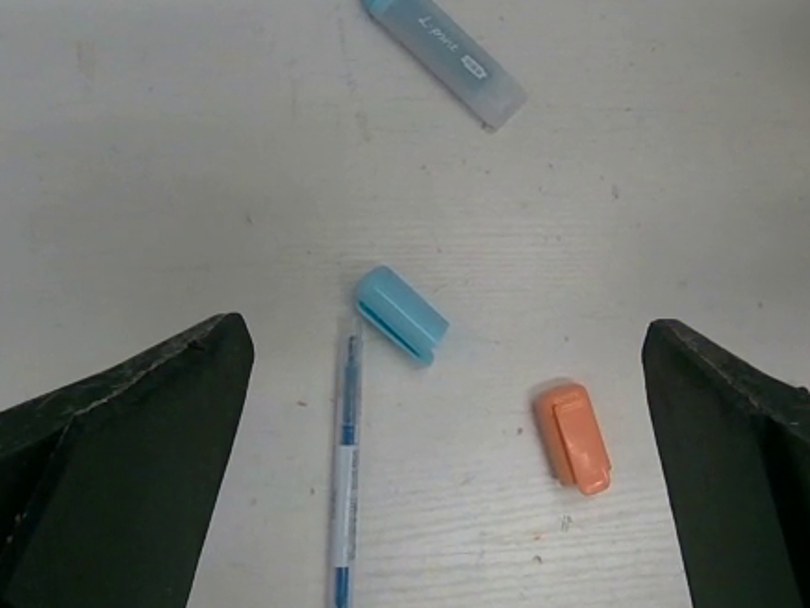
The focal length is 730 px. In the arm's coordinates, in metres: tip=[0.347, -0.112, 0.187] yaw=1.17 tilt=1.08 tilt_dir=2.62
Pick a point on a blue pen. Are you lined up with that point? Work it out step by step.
Blue pen: at (345, 471)
Spot straight below the gripper: (373, 359)
Offset right in the image ≈ -0.010 m
Offset up in the image ≈ -0.046 m
Image right, in the arm's axes = (cos(yaw), sin(yaw)) = (cos(1.17), sin(1.17)) = (0.390, 0.921)
Image up, in the arm's axes = (-sin(yaw), cos(yaw)) = (-0.921, 0.390)
Move = offset right * image right + offset up * image up = -0.010 * (0.390, 0.921) + (-0.046) * (-0.921, 0.390) = (0.038, -0.027) m
New position = tip + move = (0.347, -0.112) + (0.038, -0.027) = (0.385, -0.139) m
Distance to move = sqrt(0.038^2 + (-0.027)^2) = 0.047 m
Lined up (within 0.02 m)? 0.047 >= 0.02, so no
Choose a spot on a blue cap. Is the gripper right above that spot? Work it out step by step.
Blue cap: at (392, 304)
Spot straight below the gripper: (373, 359)
Offset right in the image ≈ 0.006 m
Offset up in the image ≈ 0.022 m
Image right, in the arm's axes = (cos(yaw), sin(yaw)) = (cos(1.17), sin(1.17)) = (0.390, 0.921)
Image up, in the arm's axes = (-sin(yaw), cos(yaw)) = (-0.921, 0.390)
Move = offset right * image right + offset up * image up = 0.006 * (0.390, 0.921) + 0.022 * (-0.921, 0.390) = (-0.018, 0.014) m
New position = tip + move = (0.347, -0.112) + (-0.018, 0.014) = (0.329, -0.098) m
Distance to move = sqrt((-0.018)^2 + 0.014^2) = 0.023 m
Lined up (within 0.02 m)? 0.023 >= 0.02, so no
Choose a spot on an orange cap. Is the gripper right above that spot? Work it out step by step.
Orange cap: at (571, 438)
Spot straight below the gripper: (373, 359)
Offset right in the image ≈ 0.083 m
Offset up in the image ≈ -0.032 m
Image right, in the arm's axes = (cos(yaw), sin(yaw)) = (cos(1.17), sin(1.17)) = (0.390, 0.921)
Image up, in the arm's axes = (-sin(yaw), cos(yaw)) = (-0.921, 0.390)
Move = offset right * image right + offset up * image up = 0.083 * (0.390, 0.921) + (-0.032) * (-0.921, 0.390) = (0.062, 0.064) m
New position = tip + move = (0.347, -0.112) + (0.062, 0.064) = (0.409, -0.048) m
Distance to move = sqrt(0.062^2 + 0.064^2) = 0.089 m
Lined up (within 0.02 m)? 0.089 >= 0.02, so no
